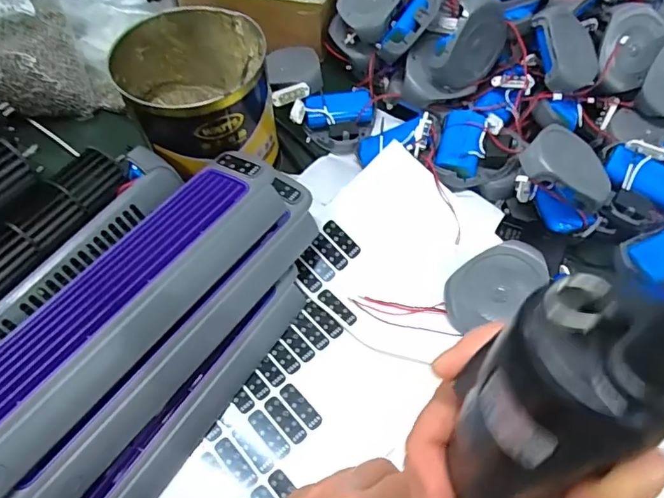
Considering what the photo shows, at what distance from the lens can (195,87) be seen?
1.586ft

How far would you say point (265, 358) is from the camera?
383 millimetres

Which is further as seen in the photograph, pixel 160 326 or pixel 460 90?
pixel 460 90

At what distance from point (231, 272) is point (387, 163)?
16.5 cm

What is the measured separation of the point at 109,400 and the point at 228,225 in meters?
0.137

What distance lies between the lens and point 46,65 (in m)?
0.506

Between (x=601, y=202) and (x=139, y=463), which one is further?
(x=601, y=202)

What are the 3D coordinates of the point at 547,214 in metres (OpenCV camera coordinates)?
(0.183, -0.029, 0.426)

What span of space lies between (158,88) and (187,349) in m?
0.250

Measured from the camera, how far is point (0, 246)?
0.345m

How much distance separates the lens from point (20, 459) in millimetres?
268

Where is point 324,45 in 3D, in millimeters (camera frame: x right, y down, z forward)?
(-7, -217, 552)

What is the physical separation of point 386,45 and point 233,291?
283mm

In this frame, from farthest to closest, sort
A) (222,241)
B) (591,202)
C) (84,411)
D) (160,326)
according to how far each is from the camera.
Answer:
1. (591,202)
2. (222,241)
3. (160,326)
4. (84,411)

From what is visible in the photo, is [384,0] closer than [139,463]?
No

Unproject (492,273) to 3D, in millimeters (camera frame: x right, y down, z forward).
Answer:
(122, 19, 378)

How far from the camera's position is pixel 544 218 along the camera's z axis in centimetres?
42.7

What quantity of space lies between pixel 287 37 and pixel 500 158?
0.288m

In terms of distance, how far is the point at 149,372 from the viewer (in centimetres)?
31.9

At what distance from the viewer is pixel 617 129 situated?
492mm

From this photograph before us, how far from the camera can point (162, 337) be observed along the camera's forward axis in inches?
12.74

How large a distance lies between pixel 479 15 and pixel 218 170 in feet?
0.855

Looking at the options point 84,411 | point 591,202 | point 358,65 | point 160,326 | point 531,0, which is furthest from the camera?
point 358,65
